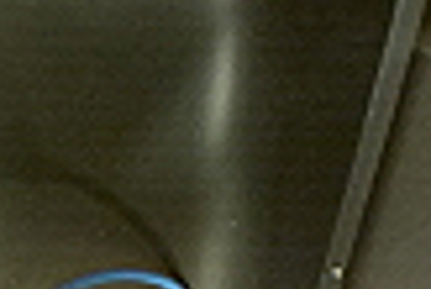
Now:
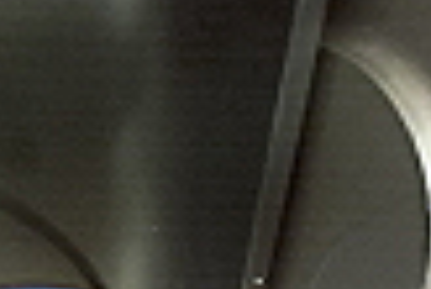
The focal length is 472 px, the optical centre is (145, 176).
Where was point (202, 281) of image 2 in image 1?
[279, 274]
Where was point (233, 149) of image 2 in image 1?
[320, 146]
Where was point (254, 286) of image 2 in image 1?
[333, 280]
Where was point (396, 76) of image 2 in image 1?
out of view
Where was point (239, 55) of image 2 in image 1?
[331, 54]
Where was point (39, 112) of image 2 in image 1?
[134, 106]
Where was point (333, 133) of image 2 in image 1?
[423, 132]
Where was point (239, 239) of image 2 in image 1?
[320, 233]
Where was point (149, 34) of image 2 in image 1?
[240, 34]
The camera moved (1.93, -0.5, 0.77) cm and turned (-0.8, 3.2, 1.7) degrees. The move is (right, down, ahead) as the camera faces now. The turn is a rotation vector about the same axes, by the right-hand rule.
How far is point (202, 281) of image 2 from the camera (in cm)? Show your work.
Same point in image 1: (279, 274)
Lens distortion: small
Without the rotation = (279, 274) rotated by (0.8, -3.2, -1.7) degrees = (253, 262)
Parallax in x = 253 - 202 = 51 px
Pixels from centre = 253 - 145 = 108 px
Depth = (focal length * move right - pixels from centre * move ahead) / parallax = (472 * 1.93 - 108 * 0.77) / 51 = (910.96 - 83.16) / 51 = 827.8 / 51 = 16.2 cm
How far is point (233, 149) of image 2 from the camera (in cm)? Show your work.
Same point in image 1: (320, 146)
Lens distortion: small
Without the rotation = (320, 146) rotated by (0.8, -3.2, -1.7) degrees = (290, 135)
Parallax in x = 290 - 233 = 57 px
Pixels from centre = 290 - 145 = 145 px
Depth = (focal length * move right - pixels from centre * move ahead) / parallax = (472 * 1.93 - 145 * 0.77) / 57 = (910.96 - 111.65) / 57 = 799.31 / 57 = 14.0 cm
